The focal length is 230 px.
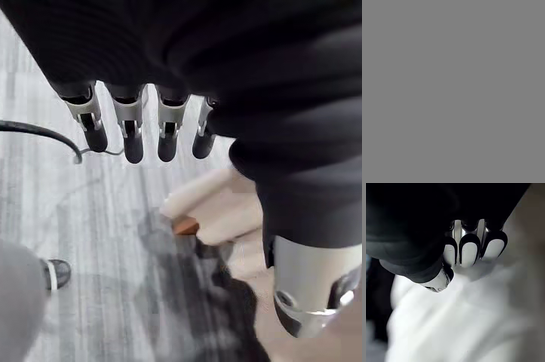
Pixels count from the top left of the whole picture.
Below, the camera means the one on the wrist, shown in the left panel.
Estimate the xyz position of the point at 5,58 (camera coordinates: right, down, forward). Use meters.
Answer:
(-0.505, -0.351, 0.657)

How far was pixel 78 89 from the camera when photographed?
9.6 centimetres

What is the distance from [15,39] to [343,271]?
0.952 meters

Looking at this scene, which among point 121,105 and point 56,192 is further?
point 56,192

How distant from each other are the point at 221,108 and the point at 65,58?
0.171ft

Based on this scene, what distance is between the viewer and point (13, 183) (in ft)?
1.815

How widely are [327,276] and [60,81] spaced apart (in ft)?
0.368

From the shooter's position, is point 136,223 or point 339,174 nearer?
point 339,174

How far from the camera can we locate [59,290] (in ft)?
1.664

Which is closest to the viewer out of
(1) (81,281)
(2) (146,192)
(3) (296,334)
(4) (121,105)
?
(3) (296,334)

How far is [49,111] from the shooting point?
652 mm

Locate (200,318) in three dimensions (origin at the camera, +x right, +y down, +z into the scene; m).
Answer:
(0.050, 0.358, 0.582)

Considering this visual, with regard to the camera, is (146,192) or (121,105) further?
(146,192)

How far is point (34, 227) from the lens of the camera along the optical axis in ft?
1.751

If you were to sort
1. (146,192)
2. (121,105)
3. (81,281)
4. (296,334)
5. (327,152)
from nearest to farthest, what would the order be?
(327,152), (296,334), (121,105), (81,281), (146,192)

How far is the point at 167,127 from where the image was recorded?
160 mm

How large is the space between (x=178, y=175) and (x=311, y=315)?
0.657m

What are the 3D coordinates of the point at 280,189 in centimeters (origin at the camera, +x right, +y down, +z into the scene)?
(2.6, 0.2, 5.9)

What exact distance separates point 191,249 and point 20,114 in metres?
0.598

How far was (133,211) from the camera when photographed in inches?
25.05

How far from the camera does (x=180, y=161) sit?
29.64 inches

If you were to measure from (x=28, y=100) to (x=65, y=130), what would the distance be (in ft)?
0.407

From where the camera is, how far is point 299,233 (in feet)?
0.211
